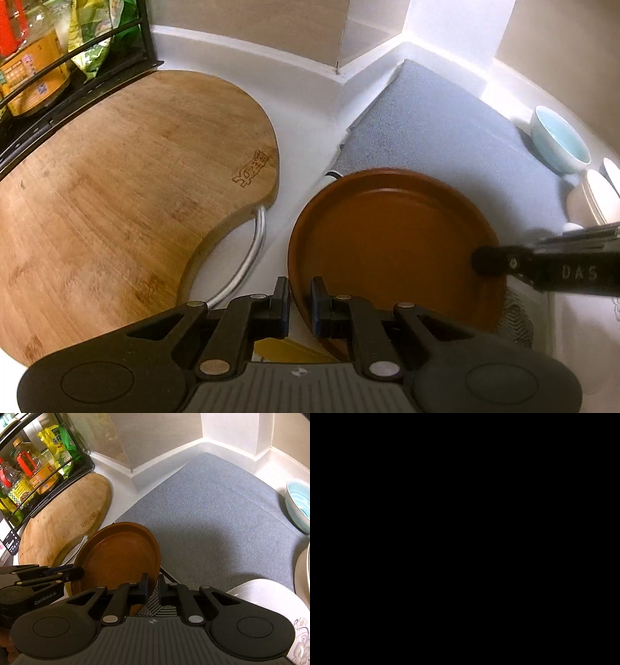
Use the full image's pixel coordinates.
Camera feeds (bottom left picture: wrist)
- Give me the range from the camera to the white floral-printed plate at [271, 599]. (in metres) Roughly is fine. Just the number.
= 0.12
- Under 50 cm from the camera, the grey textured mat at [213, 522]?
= yes
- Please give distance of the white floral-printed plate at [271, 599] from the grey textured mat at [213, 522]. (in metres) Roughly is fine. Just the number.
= 0.15
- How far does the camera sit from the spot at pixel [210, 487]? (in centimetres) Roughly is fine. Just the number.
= 25
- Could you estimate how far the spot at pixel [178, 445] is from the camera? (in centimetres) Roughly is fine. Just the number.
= 28
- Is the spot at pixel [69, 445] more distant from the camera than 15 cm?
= yes
